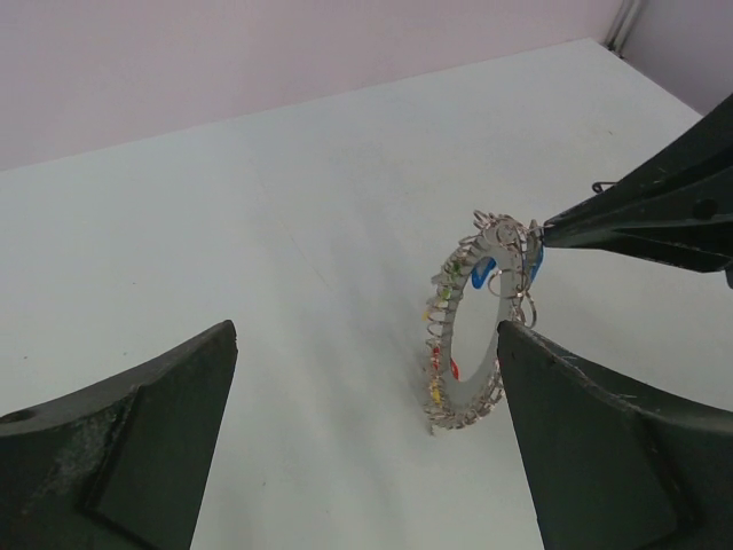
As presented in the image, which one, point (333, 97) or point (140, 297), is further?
point (333, 97)

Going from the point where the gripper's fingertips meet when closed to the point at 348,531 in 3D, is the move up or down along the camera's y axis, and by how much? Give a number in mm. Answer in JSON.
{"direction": "down", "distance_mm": 179}

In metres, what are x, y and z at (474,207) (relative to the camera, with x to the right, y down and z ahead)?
(0.130, -0.088, 0.558)

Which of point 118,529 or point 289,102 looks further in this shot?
point 289,102

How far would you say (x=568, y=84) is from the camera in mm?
734

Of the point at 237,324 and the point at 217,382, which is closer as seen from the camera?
the point at 217,382

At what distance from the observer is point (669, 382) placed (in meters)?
0.43

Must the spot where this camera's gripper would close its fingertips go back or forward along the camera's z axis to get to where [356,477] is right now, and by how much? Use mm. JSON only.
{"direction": "forward", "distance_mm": 221}

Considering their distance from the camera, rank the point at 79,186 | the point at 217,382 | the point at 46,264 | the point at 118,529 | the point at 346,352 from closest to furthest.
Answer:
the point at 118,529 → the point at 217,382 → the point at 346,352 → the point at 46,264 → the point at 79,186

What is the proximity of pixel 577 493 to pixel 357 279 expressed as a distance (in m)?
0.40

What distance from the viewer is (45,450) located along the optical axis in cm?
6.2

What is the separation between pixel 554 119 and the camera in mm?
675

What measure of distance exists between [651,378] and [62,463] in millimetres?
493

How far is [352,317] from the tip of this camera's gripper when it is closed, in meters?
0.31

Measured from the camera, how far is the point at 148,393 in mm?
91

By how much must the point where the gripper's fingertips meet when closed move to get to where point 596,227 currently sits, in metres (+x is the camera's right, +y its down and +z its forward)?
(0.109, -0.042, 0.062)

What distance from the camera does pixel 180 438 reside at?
10.6 centimetres

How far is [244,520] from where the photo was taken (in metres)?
0.35

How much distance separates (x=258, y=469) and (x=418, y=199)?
35.6 cm

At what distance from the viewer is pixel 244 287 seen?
47.4cm

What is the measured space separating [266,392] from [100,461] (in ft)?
1.13

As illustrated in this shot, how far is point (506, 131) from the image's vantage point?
0.65 meters

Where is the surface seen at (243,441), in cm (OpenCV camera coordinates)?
(-10.9, 14.0, 38.2)

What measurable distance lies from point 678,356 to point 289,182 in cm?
47.6

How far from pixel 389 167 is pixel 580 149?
281mm

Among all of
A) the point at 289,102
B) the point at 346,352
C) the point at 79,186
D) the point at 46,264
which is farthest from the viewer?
the point at 289,102

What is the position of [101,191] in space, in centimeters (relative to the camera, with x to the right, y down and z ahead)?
(-32.9, -10.6, 54.2)
